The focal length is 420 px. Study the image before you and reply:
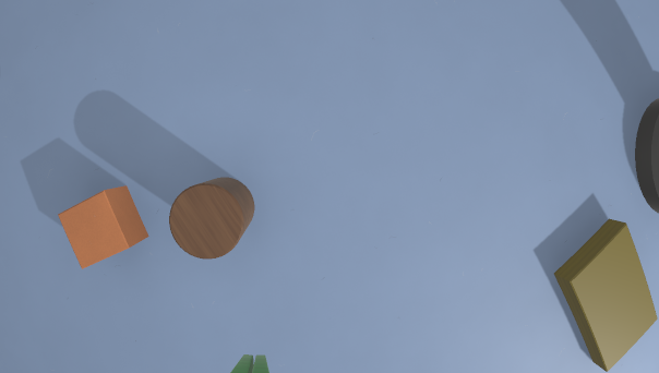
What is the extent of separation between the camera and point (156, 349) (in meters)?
0.227

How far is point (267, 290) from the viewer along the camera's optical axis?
23.0cm

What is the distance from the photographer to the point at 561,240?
9.64 inches

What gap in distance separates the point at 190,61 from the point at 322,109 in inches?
3.09

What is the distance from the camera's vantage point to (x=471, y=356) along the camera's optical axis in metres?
0.245

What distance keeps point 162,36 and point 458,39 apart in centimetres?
17.1

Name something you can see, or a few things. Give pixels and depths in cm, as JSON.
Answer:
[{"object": "cylinder", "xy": [211, 217], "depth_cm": 17.2}, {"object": "block", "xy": [103, 226], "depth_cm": 18.8}, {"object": "box", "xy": [608, 293], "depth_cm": 23.0}]

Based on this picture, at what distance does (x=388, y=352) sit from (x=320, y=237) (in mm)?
85

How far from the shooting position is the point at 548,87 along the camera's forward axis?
0.237 m

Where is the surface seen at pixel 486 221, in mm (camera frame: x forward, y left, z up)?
(239, -94, -20)

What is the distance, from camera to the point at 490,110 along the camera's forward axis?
0.234 m

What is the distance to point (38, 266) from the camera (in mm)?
216

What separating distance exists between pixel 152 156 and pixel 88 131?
44 mm

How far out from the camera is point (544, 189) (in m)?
0.241

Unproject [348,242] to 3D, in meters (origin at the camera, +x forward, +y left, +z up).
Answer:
(0.232, -0.011, -0.031)
